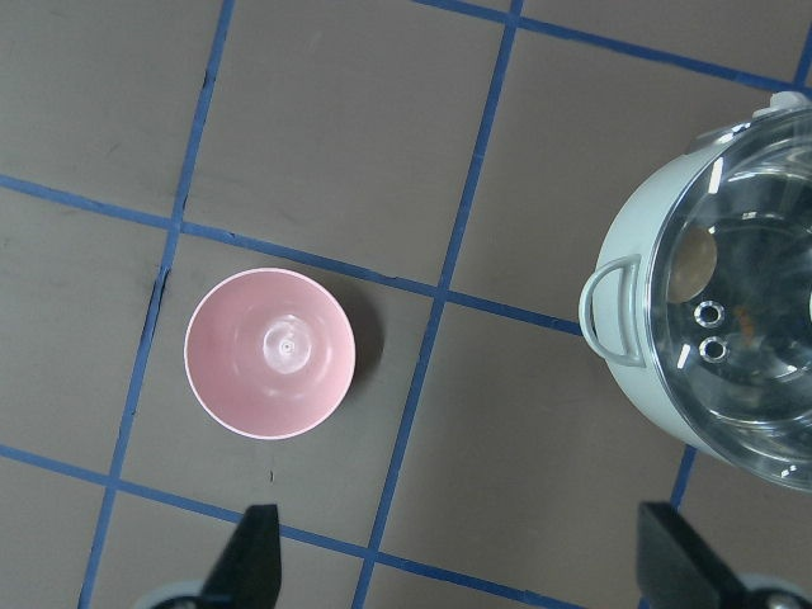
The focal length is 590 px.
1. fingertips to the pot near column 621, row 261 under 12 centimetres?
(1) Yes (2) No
(2) No
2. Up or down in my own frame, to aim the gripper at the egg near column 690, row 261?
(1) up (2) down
(1) up
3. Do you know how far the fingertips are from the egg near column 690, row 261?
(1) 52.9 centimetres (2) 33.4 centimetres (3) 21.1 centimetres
(2) 33.4 centimetres
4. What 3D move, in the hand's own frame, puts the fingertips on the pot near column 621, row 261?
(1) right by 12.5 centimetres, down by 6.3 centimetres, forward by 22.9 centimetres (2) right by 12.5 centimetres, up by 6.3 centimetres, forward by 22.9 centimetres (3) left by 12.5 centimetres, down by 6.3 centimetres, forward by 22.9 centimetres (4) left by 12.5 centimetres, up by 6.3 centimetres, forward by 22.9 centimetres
(2) right by 12.5 centimetres, up by 6.3 centimetres, forward by 22.9 centimetres
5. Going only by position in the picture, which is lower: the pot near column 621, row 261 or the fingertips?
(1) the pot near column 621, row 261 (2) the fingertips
(2) the fingertips
